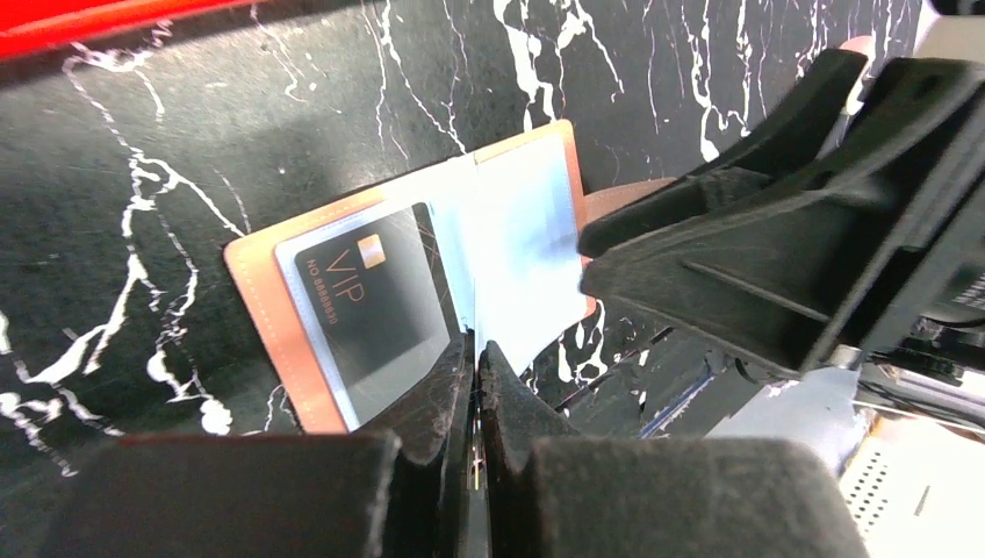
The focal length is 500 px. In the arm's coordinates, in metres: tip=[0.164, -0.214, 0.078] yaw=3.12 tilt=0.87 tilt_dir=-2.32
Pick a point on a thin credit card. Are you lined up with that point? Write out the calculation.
Thin credit card: pixel (360, 266)
Spot straight below the gripper: (379, 295)
Error right in the image ≈ -0.006 m
Error up in the image ≈ 0.013 m
Image right, in the arm's axes = (cos(yaw), sin(yaw)) = (cos(3.12), sin(3.12)) = (-1.000, 0.022)
Image up, in the arm's axes = (-sin(yaw), cos(yaw)) = (-0.022, -1.000)
Move = error right · image right + error up · image up = -0.006 · (-1.000, 0.022) + 0.013 · (-0.022, -1.000) = (0.006, -0.013) m
Goal = tip + move = (0.164, -0.214) + (0.006, -0.013) = (0.170, -0.227) m
Distance to move = √(0.006² + (-0.013)²) = 0.014 m
Lined up (within 0.02 m)? 0.014 < 0.02, so yes
